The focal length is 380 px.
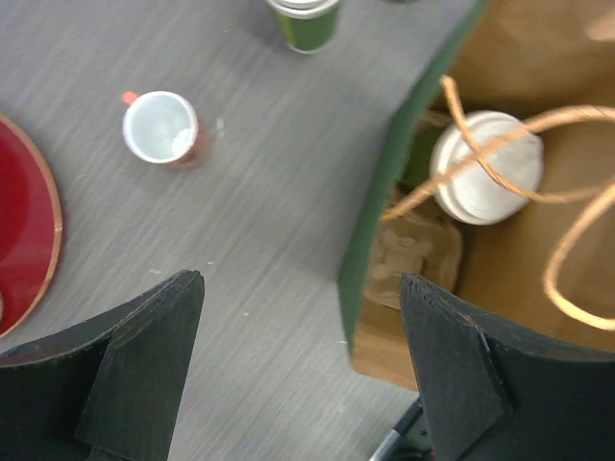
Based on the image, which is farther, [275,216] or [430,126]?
[275,216]

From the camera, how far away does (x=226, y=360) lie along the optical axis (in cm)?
44.4

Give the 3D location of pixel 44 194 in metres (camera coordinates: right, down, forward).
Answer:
(-0.315, -0.046, 0.445)

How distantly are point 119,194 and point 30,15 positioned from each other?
241 millimetres

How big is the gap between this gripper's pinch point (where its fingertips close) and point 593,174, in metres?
0.208

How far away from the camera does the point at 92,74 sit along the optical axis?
447 mm

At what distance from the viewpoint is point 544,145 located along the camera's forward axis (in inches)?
11.62

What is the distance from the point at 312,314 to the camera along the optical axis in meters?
0.440

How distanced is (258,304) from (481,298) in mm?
241

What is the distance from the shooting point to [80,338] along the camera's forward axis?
0.266ft

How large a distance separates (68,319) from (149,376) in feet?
1.426

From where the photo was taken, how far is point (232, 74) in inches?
17.36

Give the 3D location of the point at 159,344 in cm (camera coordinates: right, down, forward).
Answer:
(-4.2, 3.2, 10.6)

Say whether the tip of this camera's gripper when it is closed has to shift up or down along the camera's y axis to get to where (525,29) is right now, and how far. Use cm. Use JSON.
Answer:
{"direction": "up", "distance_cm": 14.6}

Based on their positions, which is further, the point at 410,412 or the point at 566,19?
the point at 410,412

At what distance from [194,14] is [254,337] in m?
0.388

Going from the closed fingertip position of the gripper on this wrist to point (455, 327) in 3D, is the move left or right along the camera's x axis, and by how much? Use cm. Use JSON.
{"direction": "right", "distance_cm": 4.0}

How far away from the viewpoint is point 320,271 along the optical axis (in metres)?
0.439

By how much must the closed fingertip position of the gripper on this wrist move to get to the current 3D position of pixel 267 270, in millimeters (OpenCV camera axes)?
(-44, 26, 292)

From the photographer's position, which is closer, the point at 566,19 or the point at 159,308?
the point at 159,308

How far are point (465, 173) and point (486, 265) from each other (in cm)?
9.9

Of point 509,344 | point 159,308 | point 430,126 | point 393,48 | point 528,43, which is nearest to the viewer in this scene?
point 509,344

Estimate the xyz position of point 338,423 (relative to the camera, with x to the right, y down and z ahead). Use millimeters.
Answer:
(36, 223, 440)

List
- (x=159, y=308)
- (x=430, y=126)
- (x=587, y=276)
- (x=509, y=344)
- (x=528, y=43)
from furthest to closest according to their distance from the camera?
(x=430, y=126) > (x=528, y=43) > (x=587, y=276) > (x=159, y=308) > (x=509, y=344)

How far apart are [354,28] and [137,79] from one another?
0.262m

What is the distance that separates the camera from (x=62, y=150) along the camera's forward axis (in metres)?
0.449

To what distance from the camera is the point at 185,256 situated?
0.445 meters
